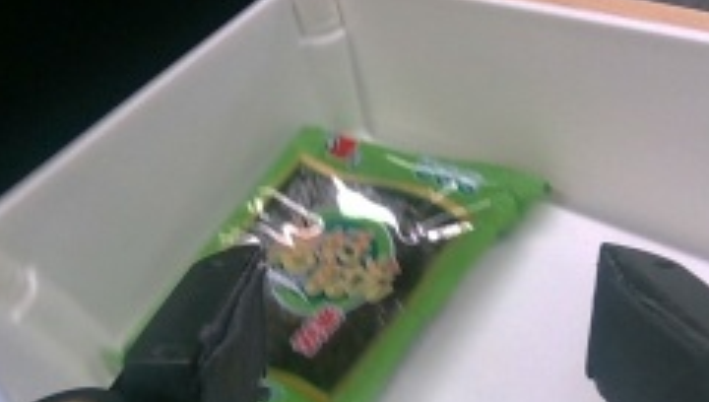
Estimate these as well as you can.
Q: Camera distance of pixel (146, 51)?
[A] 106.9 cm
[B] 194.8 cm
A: A
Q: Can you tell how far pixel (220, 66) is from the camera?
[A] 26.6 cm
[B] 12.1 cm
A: A
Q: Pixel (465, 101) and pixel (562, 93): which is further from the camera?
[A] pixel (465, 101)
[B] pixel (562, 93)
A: A
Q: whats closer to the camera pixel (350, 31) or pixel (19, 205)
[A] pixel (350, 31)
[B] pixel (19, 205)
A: B
